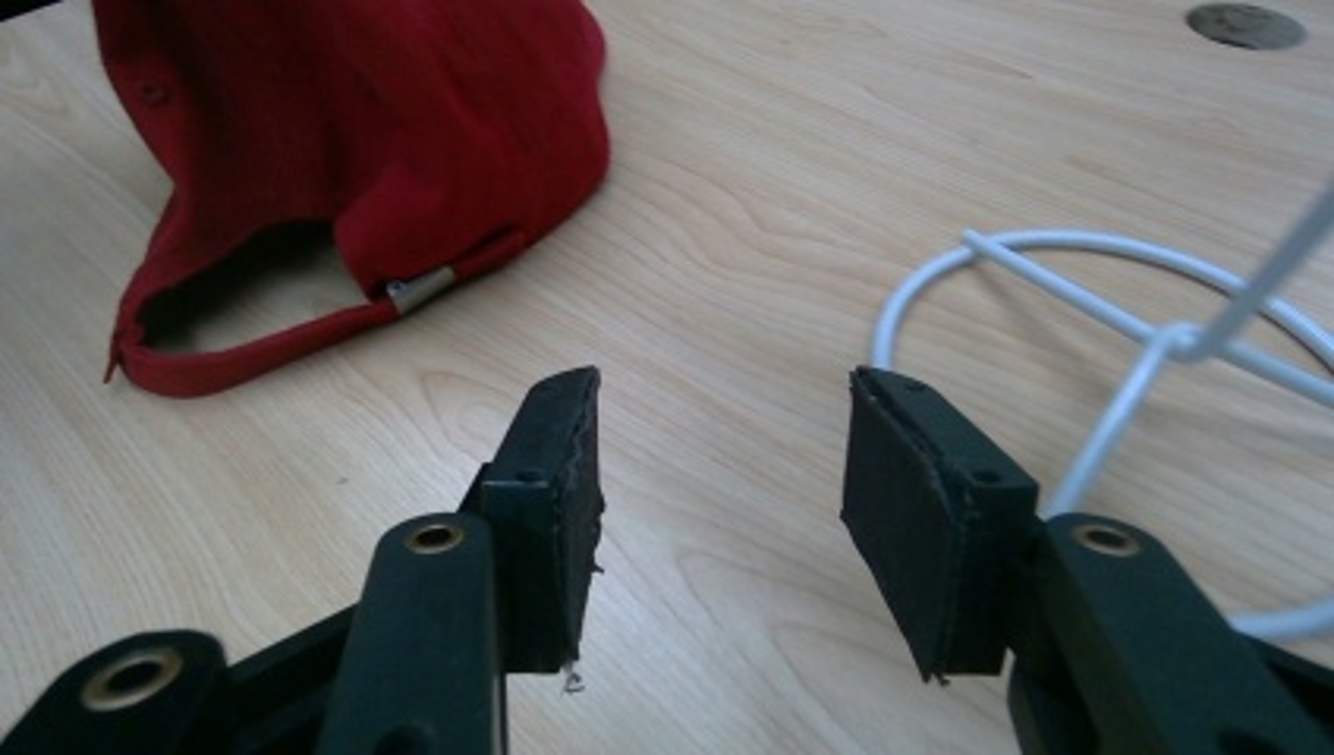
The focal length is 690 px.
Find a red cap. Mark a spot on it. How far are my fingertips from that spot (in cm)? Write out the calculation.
Where the fingertips would meet: at (720, 416), depth ≈ 11.2 cm
Red cap: at (391, 117), depth ≈ 19.7 cm
Ahead = object depth - fingertip depth = 19.7 - 11.2 = 8.5 cm
Right of the fingertips ≈ -8.8 cm
Down from the fingertips ≈ -8.1 cm
Total distance = sqrt(ahead^2 + right^2 + down^2) = sqrt(8.5^2 + (-8.8)^2 + (-8.1)^2) = 14.7 cm
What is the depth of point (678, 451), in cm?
18.8
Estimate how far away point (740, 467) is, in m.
0.18
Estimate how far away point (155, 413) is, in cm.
20.5
